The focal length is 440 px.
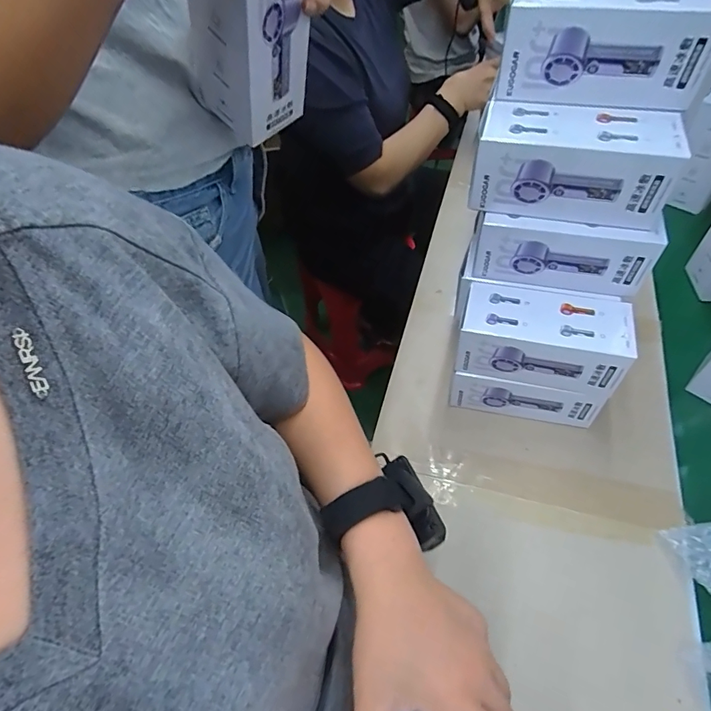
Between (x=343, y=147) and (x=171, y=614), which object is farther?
(x=343, y=147)

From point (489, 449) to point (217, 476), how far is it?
0.388 m

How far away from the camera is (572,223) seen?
396mm

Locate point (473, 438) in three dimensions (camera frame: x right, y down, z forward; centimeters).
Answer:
(14.1, 9.9, 50.7)

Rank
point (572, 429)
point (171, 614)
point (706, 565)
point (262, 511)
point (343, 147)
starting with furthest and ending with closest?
point (343, 147) > point (572, 429) > point (706, 565) > point (262, 511) > point (171, 614)

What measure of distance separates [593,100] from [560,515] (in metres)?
0.396

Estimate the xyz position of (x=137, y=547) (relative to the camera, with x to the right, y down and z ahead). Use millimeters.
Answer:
(-74, 66, 155)

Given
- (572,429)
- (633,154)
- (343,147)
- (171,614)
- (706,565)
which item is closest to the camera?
(171,614)

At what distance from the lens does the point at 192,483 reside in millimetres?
171

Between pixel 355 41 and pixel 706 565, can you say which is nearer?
pixel 706 565

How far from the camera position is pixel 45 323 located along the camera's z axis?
0.517 feet

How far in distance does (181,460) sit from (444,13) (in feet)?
5.240

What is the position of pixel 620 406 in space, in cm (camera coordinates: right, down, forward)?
(31.7, 6.2, 50.1)

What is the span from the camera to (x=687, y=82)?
346mm

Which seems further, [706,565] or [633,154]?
[706,565]

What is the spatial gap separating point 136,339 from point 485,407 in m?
0.429

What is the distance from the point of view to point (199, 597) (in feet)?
0.530

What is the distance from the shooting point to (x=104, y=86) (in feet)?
1.263

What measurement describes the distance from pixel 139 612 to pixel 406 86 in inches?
39.35

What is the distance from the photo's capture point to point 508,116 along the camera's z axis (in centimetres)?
38.7

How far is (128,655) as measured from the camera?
0.483ft

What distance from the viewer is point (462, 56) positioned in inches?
57.77

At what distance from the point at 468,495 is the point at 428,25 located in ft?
4.987
